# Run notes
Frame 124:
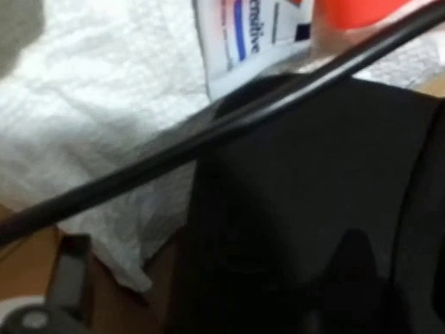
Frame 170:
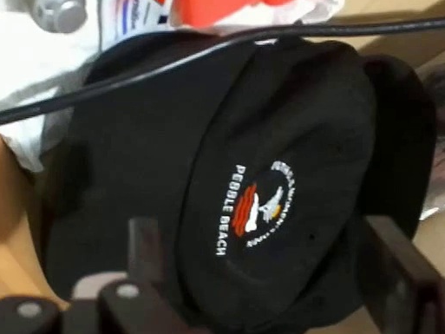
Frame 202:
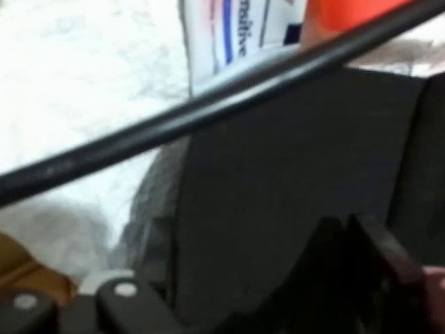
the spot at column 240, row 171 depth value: 16.9 centimeters
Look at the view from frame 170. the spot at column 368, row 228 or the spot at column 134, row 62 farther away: The spot at column 134, row 62
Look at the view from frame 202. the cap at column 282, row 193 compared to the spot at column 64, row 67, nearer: The spot at column 64, row 67
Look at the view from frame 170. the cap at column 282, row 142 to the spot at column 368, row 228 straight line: 17.6 centimeters
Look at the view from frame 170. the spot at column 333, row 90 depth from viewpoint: 36.3 centimeters
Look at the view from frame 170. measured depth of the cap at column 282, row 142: 34.2 centimeters
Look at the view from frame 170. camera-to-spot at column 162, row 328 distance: 10.6 centimeters
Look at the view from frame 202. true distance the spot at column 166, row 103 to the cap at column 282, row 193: 4.0 centimeters
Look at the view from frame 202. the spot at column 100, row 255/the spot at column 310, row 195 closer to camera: The spot at column 100, row 255
